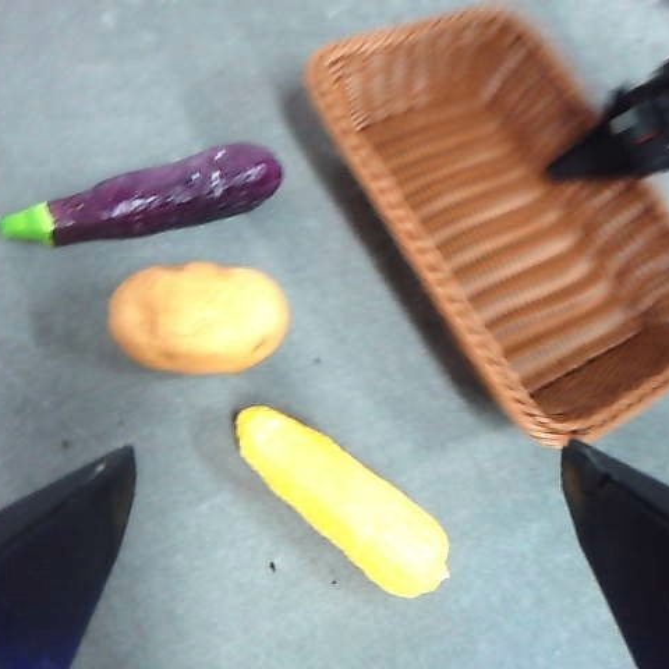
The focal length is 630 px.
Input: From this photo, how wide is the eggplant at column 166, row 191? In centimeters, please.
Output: I'd estimate 3.8 cm.
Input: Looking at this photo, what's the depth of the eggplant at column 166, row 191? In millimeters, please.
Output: About 378 mm from the camera.
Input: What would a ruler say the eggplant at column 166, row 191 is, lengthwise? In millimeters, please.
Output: Roughly 159 mm.
